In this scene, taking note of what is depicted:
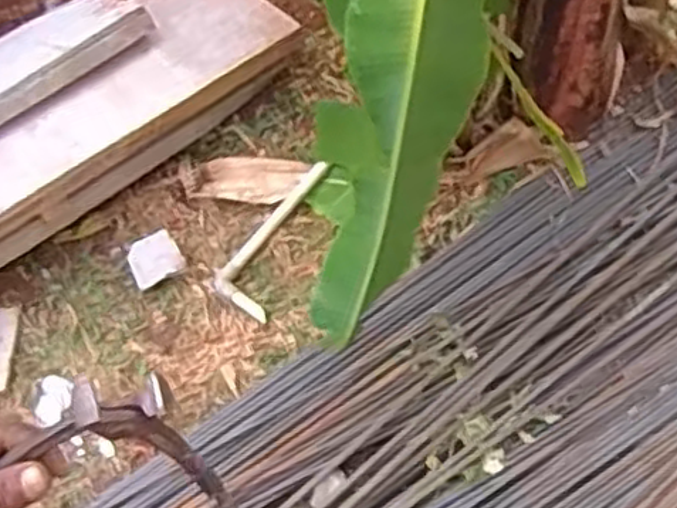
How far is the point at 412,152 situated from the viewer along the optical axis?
1.27 metres

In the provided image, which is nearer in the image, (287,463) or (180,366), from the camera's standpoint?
(287,463)

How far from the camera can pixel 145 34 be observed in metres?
1.87

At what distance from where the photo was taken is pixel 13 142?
1.74m

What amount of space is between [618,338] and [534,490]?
0.30 meters

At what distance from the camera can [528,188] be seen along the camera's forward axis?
1.65 meters

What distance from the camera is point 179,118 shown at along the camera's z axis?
1834 millimetres

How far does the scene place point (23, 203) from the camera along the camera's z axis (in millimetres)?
1672

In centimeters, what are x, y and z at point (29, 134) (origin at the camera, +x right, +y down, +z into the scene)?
(-59.4, -23.0, 174.0)

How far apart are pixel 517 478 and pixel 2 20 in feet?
5.87

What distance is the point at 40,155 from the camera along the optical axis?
5.632 feet

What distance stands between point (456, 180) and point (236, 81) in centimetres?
52.3

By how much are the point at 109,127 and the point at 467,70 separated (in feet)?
2.68

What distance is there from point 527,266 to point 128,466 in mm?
776

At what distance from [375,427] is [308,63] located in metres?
0.90

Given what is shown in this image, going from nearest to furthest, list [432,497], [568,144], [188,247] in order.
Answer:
[432,497] → [568,144] → [188,247]

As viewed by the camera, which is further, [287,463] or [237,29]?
[237,29]

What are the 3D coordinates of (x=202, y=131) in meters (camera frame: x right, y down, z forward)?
(-0.287, -0.258, 1.915)

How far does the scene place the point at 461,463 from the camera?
144.3 cm

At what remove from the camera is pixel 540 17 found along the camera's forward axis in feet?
4.71

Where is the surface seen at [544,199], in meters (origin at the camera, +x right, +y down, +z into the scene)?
(0.366, -0.097, 1.623)

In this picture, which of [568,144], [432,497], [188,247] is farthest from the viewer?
[188,247]

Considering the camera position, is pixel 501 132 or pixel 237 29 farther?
pixel 237 29
